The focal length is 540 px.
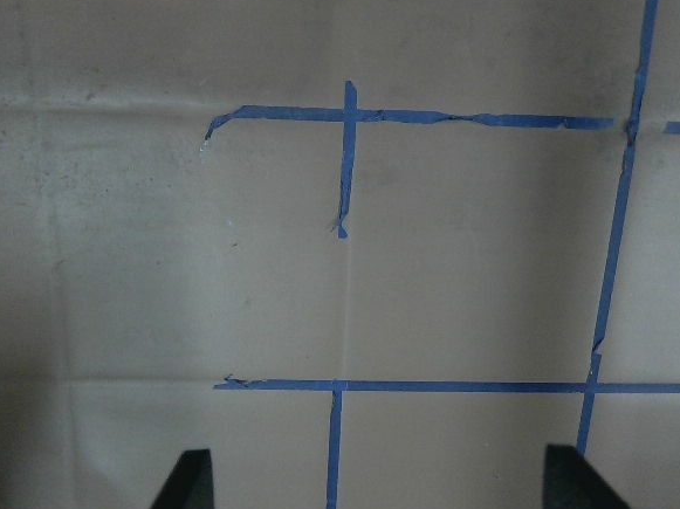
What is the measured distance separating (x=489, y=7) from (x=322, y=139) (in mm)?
167

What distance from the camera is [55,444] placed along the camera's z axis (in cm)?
50.1

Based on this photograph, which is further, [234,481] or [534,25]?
[234,481]

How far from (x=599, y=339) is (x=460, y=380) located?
0.13 metres

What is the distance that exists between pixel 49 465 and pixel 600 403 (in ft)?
1.73

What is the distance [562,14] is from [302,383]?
14.96 inches

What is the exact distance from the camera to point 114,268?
0.47 m

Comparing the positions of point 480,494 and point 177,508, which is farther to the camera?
point 480,494

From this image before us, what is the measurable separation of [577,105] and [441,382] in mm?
267

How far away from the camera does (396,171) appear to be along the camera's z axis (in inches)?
18.07

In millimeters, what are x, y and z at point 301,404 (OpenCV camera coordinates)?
(-36, 139, 504)

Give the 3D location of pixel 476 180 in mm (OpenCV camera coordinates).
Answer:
(116, -63, 464)

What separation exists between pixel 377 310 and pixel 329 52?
0.726 ft

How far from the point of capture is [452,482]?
531 mm

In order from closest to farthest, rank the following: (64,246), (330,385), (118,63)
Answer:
1. (118,63)
2. (64,246)
3. (330,385)

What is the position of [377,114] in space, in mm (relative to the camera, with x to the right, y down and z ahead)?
(31, -115, 447)

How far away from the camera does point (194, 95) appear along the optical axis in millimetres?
437

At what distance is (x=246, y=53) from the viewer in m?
0.43

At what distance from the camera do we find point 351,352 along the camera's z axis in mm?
494

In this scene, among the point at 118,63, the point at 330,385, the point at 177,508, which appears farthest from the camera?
the point at 330,385

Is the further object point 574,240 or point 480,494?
point 480,494

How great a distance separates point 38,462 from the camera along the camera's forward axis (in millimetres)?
504

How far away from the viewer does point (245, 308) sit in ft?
1.57
